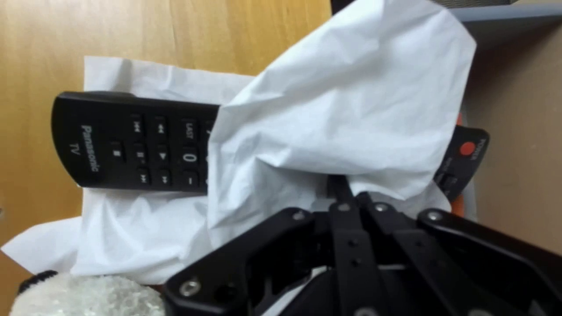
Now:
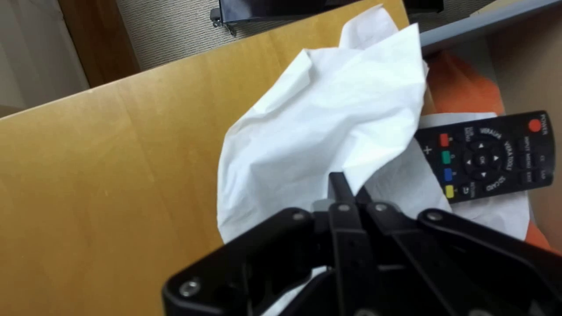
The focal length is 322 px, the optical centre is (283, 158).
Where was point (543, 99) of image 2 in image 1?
[505, 132]
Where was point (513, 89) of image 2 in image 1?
[480, 119]
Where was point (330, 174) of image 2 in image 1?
moved
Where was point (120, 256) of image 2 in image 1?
out of view
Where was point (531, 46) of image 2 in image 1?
[501, 74]
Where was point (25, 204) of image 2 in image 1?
out of view
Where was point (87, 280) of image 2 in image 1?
out of view
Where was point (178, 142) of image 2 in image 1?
[23, 27]
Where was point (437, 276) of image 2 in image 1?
on the gripper
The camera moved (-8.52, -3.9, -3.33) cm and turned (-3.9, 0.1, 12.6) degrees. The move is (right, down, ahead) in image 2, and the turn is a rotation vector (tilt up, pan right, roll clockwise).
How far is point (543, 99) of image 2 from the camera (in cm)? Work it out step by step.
In image 1: (505, 132)
Lens distortion: small
With the camera's turn undone = (505, 132) rotated by (3.9, -0.1, -12.6) degrees = (493, 61)
Shift in x = 493 - 543 = -50 px
Pixels from centre = 493 - 283 = 210 px
Depth = (focal length × move right - pixels from centre × move ahead) / shift = (322 × (-8.52) - 210 × (-3.33)) / (-50) = (-2743.44 - (-699.3)) / (-50) = -2044.14 / (-50) = 40.9 cm
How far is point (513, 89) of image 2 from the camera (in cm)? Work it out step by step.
In image 1: (480, 119)
Lens distortion: small
With the camera's turn undone = (480, 119) rotated by (3.9, -0.1, -12.6) degrees = (466, 54)
Shift in x = 466 - 513 = -47 px
Pixels from centre = 466 - 283 = 183 px
Depth = (focal length × move right - pixels from centre × move ahead) / shift = (322 × (-8.52) - 183 × (-3.33)) / (-47) = (-2743.44 - (-609.39)) / (-47) = -2134.05 / (-47) = 45.4 cm
